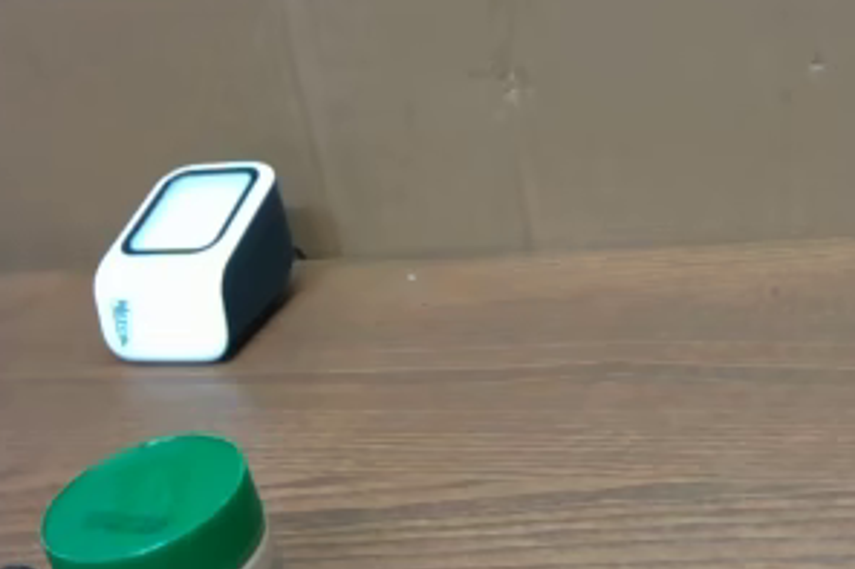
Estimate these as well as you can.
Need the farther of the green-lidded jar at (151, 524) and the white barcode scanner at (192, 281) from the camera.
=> white barcode scanner
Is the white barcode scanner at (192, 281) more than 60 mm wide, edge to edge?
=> yep
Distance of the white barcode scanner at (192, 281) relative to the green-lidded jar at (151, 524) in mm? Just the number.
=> 288
